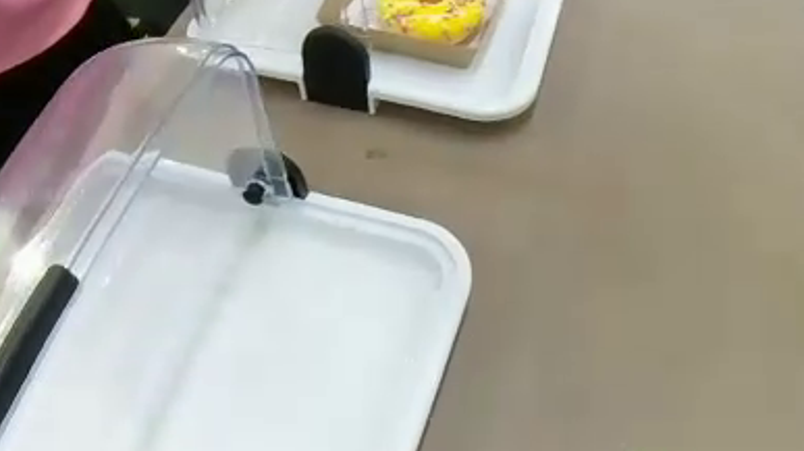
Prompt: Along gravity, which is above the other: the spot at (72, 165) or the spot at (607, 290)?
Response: spot at (72, 165)

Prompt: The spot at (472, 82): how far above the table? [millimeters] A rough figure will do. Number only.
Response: 15

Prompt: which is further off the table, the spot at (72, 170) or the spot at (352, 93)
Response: spot at (72, 170)

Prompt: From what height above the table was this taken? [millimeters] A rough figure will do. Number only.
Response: 443

